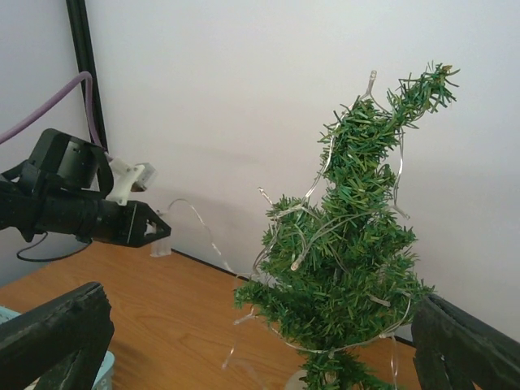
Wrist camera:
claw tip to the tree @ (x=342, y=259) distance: 23.6 cm.
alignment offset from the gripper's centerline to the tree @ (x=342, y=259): Right: 7.8 cm, down: 13.1 cm.
